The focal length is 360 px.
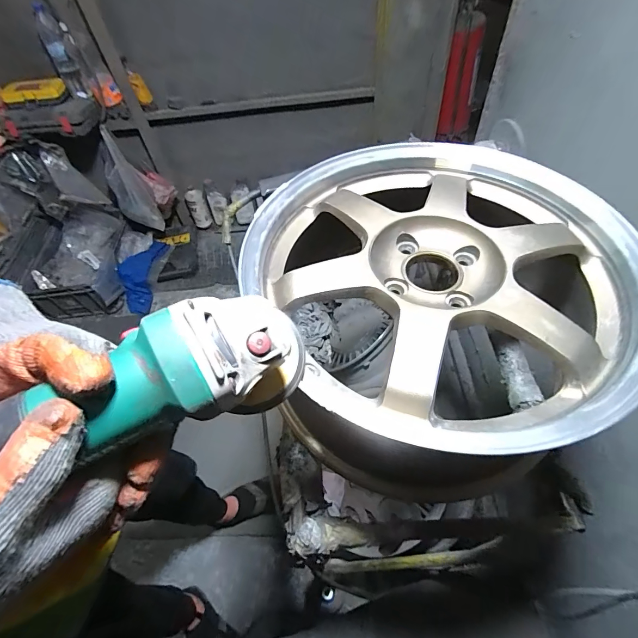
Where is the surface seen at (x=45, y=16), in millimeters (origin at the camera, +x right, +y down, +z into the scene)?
(-828, -918, 1103)

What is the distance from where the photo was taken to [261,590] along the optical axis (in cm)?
96.0

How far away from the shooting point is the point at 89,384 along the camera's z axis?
0.599 ft

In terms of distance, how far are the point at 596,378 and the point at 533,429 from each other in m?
0.102

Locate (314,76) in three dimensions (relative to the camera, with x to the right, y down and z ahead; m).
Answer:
(-0.016, -0.935, 1.402)

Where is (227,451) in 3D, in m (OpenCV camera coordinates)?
(-0.286, 0.414, 1.141)

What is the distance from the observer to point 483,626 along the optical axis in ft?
1.975

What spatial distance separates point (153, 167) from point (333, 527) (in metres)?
1.545

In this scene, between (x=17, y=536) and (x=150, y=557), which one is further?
(x=150, y=557)

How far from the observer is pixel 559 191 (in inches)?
18.17

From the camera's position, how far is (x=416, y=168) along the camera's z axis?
53.2 centimetres

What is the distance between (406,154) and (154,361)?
47.1 centimetres

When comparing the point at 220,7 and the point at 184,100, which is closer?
the point at 220,7

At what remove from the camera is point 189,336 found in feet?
0.704

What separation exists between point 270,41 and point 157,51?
39.7cm

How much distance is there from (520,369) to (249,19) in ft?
4.750

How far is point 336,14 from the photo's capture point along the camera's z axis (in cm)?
127.0

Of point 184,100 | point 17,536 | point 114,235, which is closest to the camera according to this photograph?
point 17,536

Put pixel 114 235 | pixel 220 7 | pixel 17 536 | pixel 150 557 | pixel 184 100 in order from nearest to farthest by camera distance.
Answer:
pixel 17 536 < pixel 150 557 < pixel 220 7 < pixel 184 100 < pixel 114 235

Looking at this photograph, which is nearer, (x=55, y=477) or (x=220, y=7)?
(x=55, y=477)

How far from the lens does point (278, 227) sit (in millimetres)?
465

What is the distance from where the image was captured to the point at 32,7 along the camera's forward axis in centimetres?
108.9

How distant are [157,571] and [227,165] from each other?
4.704ft
